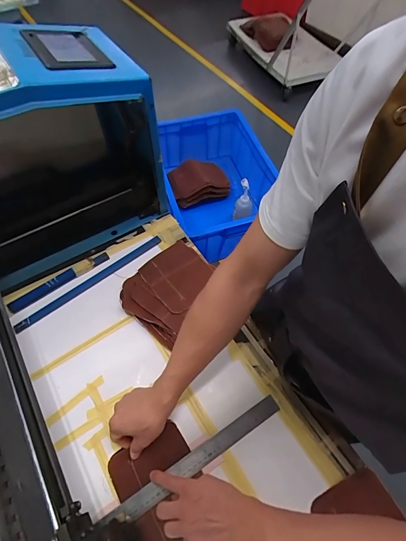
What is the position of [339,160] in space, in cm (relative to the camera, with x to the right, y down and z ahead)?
(11.7, -9.4, 26.2)

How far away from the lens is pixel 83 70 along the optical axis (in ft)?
1.528

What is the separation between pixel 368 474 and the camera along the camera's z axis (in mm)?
500

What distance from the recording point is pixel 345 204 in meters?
0.262

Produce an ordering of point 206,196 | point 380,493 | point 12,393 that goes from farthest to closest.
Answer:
1. point 206,196
2. point 380,493
3. point 12,393

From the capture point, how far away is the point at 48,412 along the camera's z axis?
1.790 feet

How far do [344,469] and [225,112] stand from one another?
1.048 meters

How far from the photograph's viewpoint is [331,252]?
0.964 feet

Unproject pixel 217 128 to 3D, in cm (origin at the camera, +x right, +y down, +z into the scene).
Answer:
(5.2, -51.2, 110.1)

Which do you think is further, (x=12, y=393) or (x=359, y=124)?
(x=12, y=393)

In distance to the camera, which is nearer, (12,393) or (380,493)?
(12,393)

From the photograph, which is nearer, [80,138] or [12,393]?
[12,393]

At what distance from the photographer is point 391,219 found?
247 millimetres

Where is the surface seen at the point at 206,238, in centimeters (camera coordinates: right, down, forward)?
(1.1, -9.1, 87.6)

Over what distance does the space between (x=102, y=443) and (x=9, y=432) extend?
171 millimetres

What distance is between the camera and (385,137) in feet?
0.765

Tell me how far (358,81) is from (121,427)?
518 mm

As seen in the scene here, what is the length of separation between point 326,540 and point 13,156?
0.827 m

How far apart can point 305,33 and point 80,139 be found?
183.4 centimetres

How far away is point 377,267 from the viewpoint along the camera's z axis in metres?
0.258

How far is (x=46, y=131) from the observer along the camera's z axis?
0.656 m

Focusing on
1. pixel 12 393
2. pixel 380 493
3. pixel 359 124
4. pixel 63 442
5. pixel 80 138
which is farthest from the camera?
pixel 80 138

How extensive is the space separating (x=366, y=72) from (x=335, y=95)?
2.9cm
